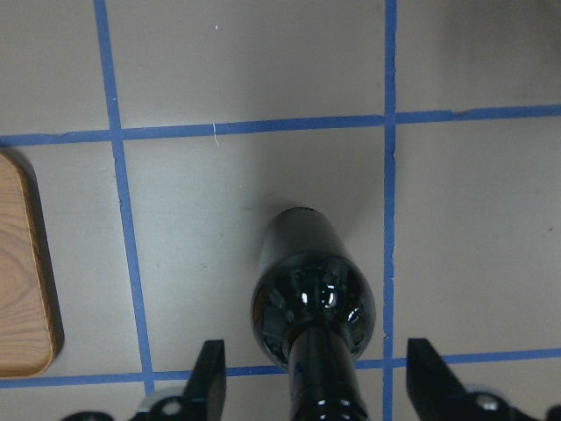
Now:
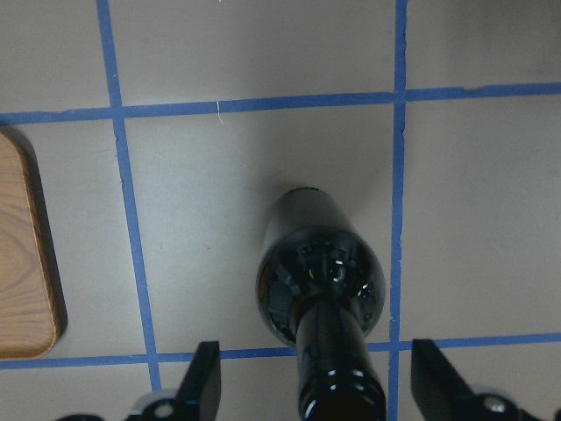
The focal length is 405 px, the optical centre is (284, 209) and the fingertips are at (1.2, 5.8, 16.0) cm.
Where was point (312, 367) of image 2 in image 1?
[303, 396]
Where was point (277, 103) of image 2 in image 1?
[271, 126]
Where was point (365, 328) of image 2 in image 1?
[356, 351]
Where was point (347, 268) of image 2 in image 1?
[338, 293]
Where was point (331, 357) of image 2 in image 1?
[321, 386]
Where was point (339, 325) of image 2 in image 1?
[329, 353]
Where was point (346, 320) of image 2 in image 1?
[337, 347]
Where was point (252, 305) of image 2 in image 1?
[247, 325]
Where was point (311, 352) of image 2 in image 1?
[302, 379]
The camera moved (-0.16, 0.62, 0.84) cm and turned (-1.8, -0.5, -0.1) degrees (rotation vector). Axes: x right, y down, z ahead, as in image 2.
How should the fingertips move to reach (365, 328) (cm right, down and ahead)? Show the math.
Match in image 1: (356, 351)
Lens distortion: small
Corrected for the turn = (356, 351) rotated by (1.8, 0.5, 0.1) degrees = (359, 337)
Disparity in y = 337 − 328 = 9 px, too small to triangulate
Depth ≈ 20.9 cm
Right of the camera = (x − centre x) × depth ÷ focal length = (365 − 284) × 20.9 ÷ 405 = 4.2 cm
Down from the camera = (y − centre y) × depth ÷ focal length = (328 − 209) × 20.9 ÷ 405 = 6.1 cm
Offset = (right, down, depth) − fingertips = (4.2, 6.1, 20.9) − (1.2, 5.8, 16.0) = (3.0, 0.3, 4.9) cm
Between the fingers? no
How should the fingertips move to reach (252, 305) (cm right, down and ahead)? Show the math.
Match in image 1: (247, 325)
Lens distortion: small
Corrected for the turn = (247, 325) rotated by (1.8, 0.5, 0.1) degrees = (251, 311)
Disparity in y = 311 − 305 = 6 px, too small to triangulate
Depth ≈ 39.0 cm
Right of the camera = (x − centre x) × depth ÷ focal length = (252 − 284) × 39.0 ÷ 405 = -3.1 cm
Down from the camera = (y − centre y) × depth ÷ focal length = (305 − 209) × 39.0 ÷ 405 = 9.2 cm
Offset = (right, down, depth) − fingertips = (-3.1, 9.2, 39.0) − (1.2, 5.8, 16.0) = (-4.3, 3.4, 23.0) cm
Between the fingers? no
